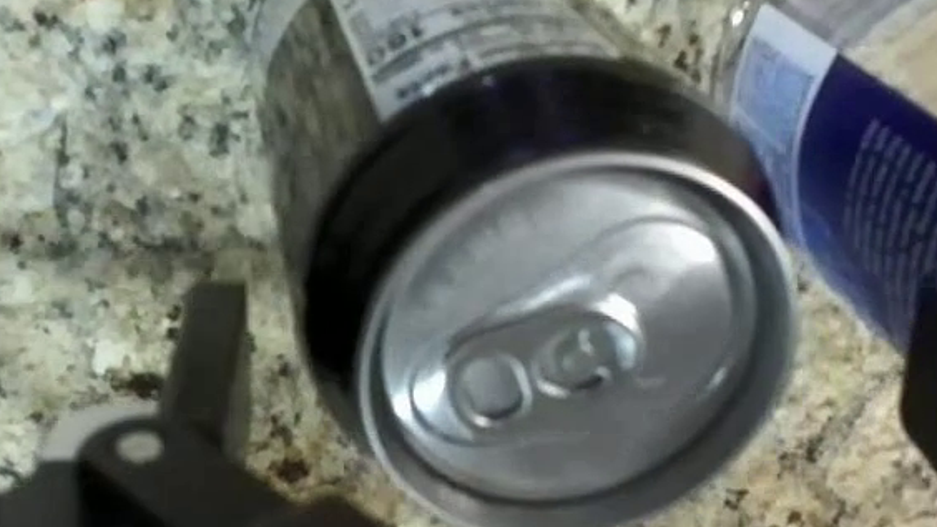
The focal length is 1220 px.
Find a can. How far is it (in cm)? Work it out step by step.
Location: (539, 268)
Edges: (330, 412), (644, 57)
Size in the image = sqrt((644 - 330)^2 + (412 - 57)^2) = 474 px
Physical size ≈ 5.7 cm
Depth = focal length * physical size / size in the image = 1220 * 5.7 / 474 = 14.7 cm
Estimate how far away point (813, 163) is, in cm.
21.4
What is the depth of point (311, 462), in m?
0.291
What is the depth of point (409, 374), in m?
0.141
